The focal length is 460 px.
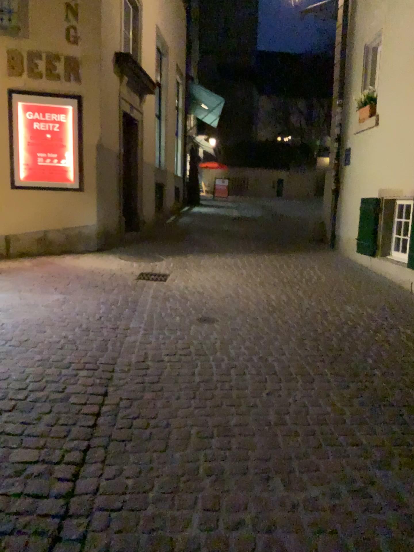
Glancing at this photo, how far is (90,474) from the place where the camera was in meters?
1.97

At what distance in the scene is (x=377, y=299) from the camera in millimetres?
4859

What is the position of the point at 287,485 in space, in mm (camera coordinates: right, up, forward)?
(337, -900, 1925)

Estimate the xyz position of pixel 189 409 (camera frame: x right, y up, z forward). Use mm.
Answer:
(-90, -769, 2535)

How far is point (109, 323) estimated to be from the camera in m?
3.85

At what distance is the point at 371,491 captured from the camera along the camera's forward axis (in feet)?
6.22

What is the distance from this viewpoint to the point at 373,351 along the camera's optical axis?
3430mm

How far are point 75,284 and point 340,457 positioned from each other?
3.55 metres

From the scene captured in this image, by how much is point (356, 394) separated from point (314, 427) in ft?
1.62

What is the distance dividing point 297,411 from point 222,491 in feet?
2.59

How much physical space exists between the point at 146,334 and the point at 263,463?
1.79m

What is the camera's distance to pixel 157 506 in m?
1.79

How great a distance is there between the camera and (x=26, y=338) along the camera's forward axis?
339 centimetres

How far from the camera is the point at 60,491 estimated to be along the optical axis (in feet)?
6.09

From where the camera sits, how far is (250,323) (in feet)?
13.1

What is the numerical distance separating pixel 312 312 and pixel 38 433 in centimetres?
281

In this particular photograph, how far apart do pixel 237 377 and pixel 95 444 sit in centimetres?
106

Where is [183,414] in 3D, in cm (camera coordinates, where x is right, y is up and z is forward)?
(-12, -78, 249)
